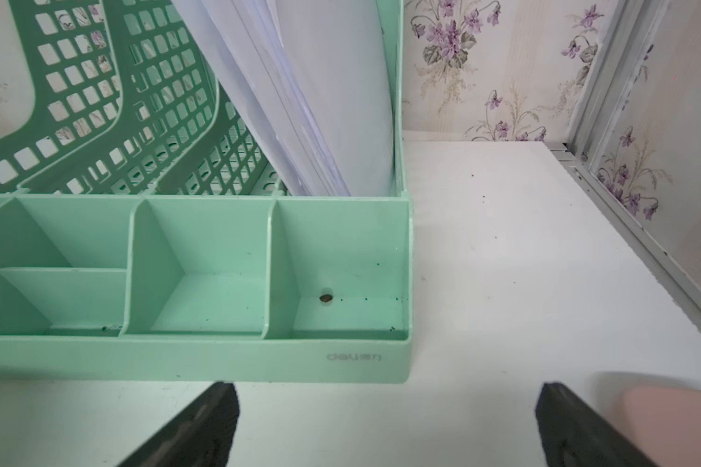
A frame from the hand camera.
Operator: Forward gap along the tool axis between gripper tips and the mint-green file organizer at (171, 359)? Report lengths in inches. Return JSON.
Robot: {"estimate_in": 2.5}
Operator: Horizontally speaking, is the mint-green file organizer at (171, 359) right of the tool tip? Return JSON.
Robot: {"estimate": false}
